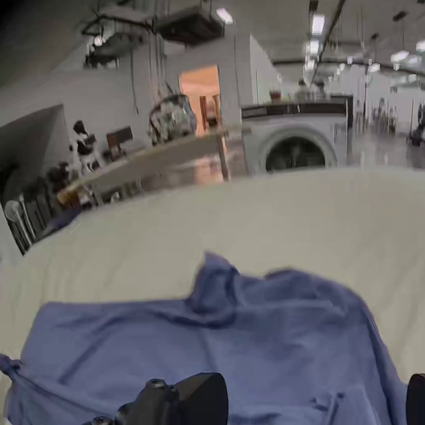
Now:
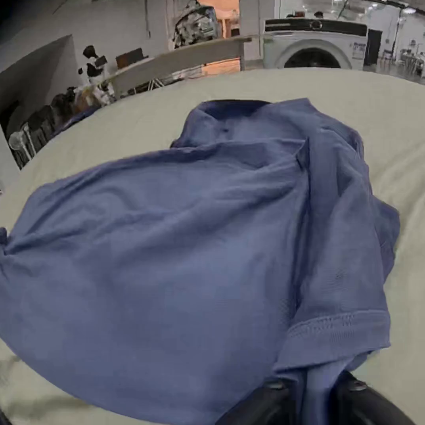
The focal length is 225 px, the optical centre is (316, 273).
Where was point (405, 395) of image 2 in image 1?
out of view
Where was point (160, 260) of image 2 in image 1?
out of view
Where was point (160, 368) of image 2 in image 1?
out of view
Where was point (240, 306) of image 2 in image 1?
out of view
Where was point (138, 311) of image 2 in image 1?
out of view
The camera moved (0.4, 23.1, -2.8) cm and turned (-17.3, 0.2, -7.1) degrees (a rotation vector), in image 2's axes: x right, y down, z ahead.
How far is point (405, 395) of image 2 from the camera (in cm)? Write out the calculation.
In image 1: out of view, so can't triangulate
Depth by eye ≈ 10.4 cm
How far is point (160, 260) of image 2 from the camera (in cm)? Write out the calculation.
In image 1: out of view, so can't triangulate
Depth by eye ≈ 11.3 cm
